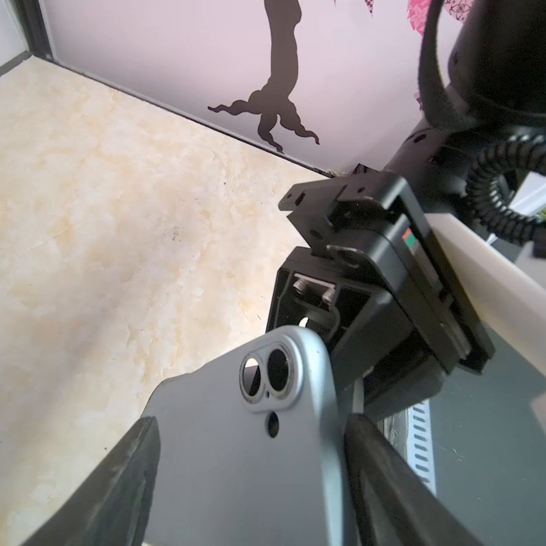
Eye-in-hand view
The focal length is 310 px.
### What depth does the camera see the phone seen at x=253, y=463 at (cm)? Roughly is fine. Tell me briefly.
Roughly 10 cm from the viewpoint.

